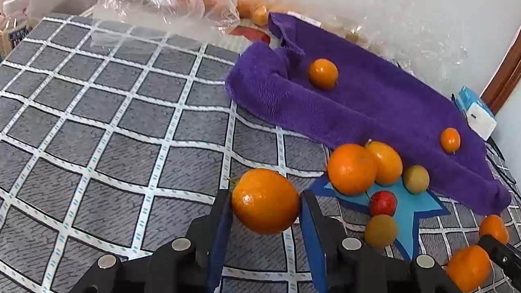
If this photo were printed and then turned round through a full circle, which side would the purple towel at pixel 376,101 be on, left or right? right
Which thirds line could the purple towel at pixel 376,101 reach without crossing the centre of the frame: right or left? right
